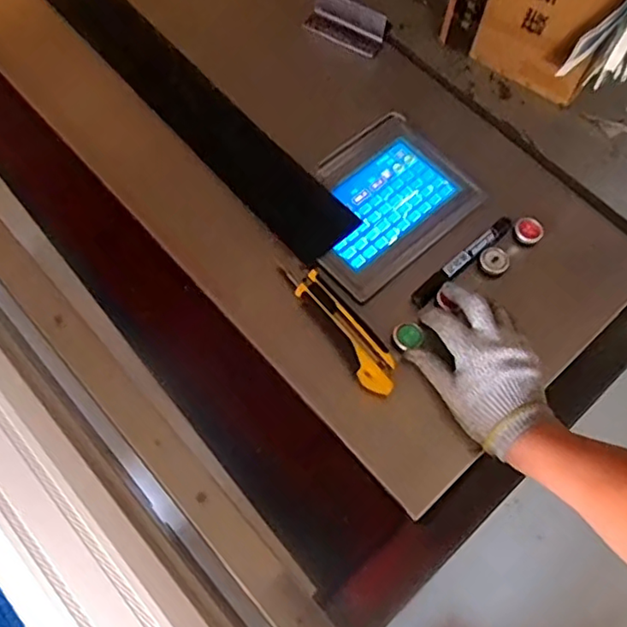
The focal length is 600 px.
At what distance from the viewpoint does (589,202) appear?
620 millimetres

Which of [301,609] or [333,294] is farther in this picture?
[333,294]

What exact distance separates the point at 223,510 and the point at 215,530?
1.4 centimetres

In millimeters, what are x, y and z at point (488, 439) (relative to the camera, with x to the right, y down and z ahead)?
(147, 105, 497)

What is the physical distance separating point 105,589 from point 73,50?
0.577 m

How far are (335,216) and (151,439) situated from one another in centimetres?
29.3

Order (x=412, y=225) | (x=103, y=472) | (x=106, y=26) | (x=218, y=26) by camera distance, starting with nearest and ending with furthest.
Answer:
(x=103, y=472), (x=412, y=225), (x=106, y=26), (x=218, y=26)

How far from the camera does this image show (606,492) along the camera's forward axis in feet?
1.257

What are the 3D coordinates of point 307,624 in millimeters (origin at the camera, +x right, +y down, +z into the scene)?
(-4, 197, 377)

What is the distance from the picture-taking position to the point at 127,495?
411mm

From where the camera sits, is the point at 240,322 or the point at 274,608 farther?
the point at 240,322

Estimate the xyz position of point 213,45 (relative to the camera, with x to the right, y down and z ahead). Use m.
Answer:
(-0.141, -0.377, 0.847)

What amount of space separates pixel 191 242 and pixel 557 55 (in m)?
1.263

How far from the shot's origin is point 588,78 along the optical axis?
1.480m

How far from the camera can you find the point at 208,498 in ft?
1.330

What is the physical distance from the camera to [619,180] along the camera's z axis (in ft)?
4.991

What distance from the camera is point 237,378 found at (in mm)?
553

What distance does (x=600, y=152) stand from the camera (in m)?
1.633

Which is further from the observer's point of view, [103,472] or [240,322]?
[240,322]

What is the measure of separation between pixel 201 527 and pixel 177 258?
27.6 centimetres

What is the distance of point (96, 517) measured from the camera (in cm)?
37.8

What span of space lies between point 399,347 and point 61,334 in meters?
0.284

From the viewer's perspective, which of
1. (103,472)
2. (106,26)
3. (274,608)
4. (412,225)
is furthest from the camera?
(106,26)
